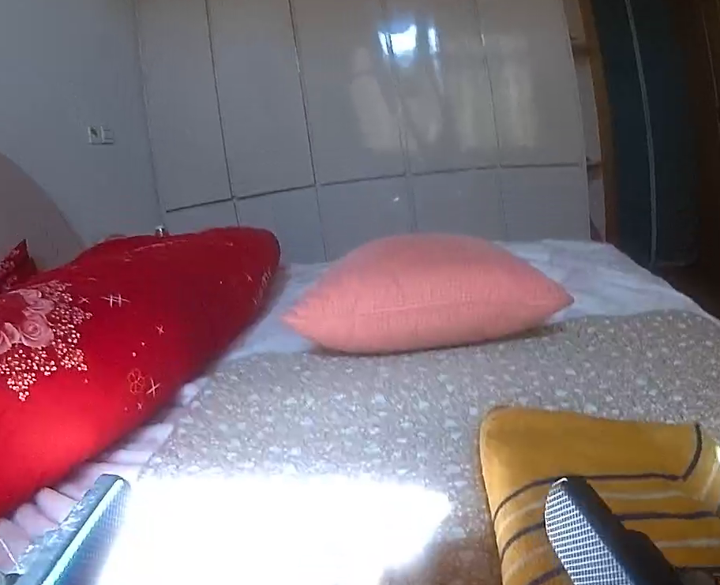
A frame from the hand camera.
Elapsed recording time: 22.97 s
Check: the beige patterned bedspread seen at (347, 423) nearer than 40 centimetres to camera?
No.
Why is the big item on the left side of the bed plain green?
It isn't green; it's red with a floral design.
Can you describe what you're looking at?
A bed with a pink cushion, a large red floral pillow or bundle and a yellow striped item on it, in front of glossy pale cabinets, with two gripper jaws at the bottom.
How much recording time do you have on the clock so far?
22.97 s
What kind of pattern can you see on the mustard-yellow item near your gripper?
Dark and light stripes
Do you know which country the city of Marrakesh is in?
Morocco
